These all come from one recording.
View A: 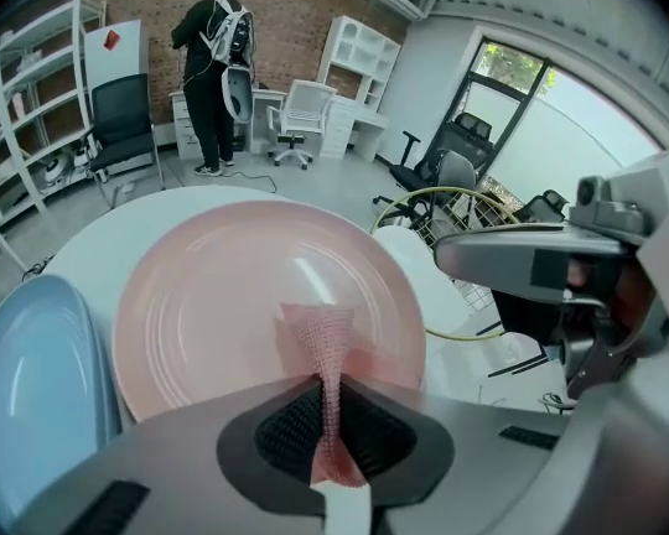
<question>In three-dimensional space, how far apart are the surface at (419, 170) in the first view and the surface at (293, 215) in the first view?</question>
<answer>Roughly 6.0 ft.</answer>
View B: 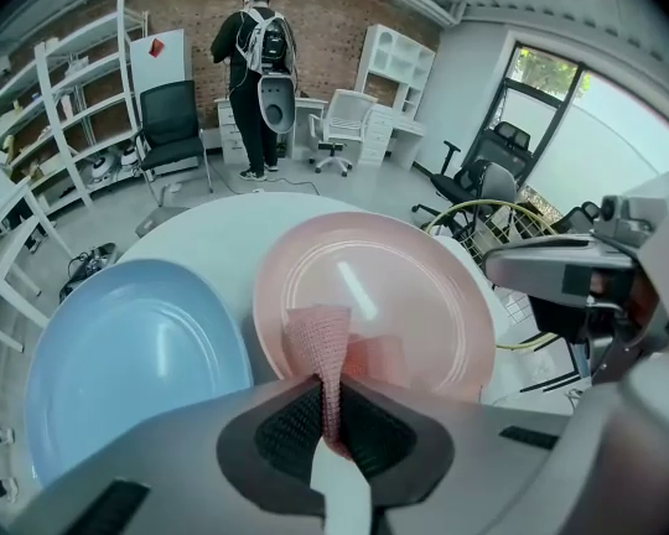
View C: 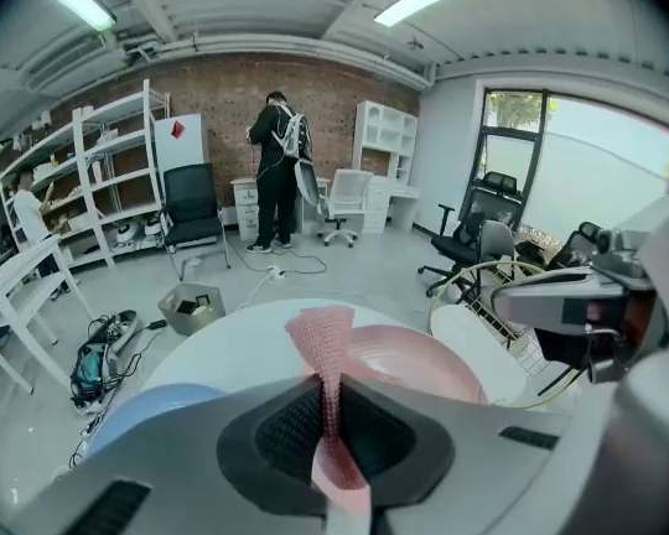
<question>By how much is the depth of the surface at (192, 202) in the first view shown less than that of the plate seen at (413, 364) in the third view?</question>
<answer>0.1 ft.</answer>
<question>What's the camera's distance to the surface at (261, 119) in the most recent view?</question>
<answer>Roughly 4.4 ft.</answer>
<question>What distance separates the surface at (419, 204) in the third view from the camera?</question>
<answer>Roughly 9.9 ft.</answer>
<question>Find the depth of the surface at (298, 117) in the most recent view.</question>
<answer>Roughly 4.6 ft.</answer>
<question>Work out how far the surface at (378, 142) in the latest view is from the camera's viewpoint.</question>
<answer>Roughly 8.0 ft.</answer>
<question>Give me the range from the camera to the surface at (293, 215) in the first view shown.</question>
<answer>Roughly 0.7 ft.</answer>
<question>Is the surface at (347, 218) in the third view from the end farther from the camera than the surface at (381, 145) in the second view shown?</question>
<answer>No.</answer>
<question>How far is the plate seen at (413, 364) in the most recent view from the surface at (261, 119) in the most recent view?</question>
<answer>Roughly 6.4 ft.</answer>
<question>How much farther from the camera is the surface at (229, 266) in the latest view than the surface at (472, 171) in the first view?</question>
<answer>2.4 ft.</answer>
